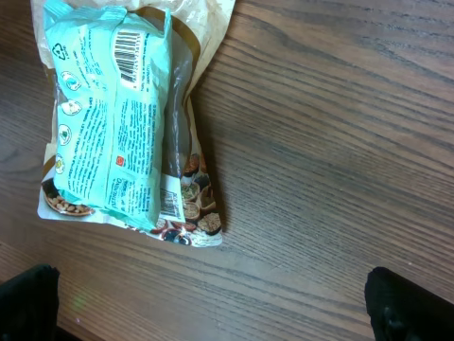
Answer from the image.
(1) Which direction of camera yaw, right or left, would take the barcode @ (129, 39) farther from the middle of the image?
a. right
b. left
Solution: a. right
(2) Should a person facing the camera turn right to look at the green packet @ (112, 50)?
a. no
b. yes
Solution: b. yes
